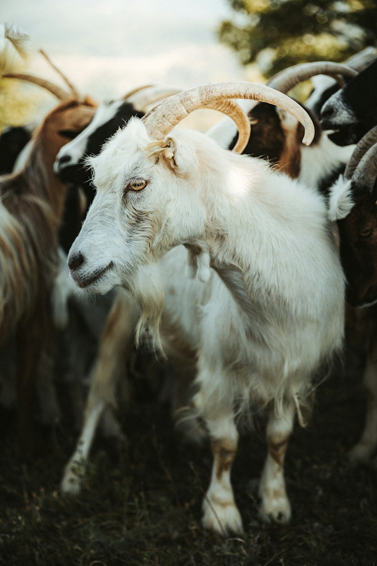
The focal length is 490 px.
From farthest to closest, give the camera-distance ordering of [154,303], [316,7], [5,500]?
[316,7], [5,500], [154,303]

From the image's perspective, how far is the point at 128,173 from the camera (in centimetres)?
205

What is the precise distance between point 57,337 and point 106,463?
1449 millimetres

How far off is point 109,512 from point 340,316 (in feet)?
5.88

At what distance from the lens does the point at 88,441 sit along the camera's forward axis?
11.7ft

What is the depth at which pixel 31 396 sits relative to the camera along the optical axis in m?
3.63

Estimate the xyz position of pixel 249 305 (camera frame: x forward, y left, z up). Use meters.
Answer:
(2.42, -0.30, -0.11)

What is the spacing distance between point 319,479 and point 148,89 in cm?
288

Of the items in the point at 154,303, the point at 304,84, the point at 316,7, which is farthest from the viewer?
the point at 304,84

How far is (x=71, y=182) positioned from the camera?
10.5ft

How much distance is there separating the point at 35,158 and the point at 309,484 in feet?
10.1

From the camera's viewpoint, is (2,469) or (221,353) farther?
(2,469)

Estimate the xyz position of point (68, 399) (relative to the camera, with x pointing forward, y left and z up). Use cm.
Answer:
(523, 129, -125)

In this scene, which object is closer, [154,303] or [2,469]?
[154,303]

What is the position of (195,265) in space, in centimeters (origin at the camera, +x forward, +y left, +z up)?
(234, -3, 8)

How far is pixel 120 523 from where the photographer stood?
2848mm

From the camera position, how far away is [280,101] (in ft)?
6.95

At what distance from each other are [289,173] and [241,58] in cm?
632

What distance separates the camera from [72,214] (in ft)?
13.2

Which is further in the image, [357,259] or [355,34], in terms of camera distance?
[355,34]

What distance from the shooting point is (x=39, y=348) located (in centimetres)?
369

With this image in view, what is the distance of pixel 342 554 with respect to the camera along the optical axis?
8.36 ft

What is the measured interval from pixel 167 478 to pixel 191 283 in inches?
52.1
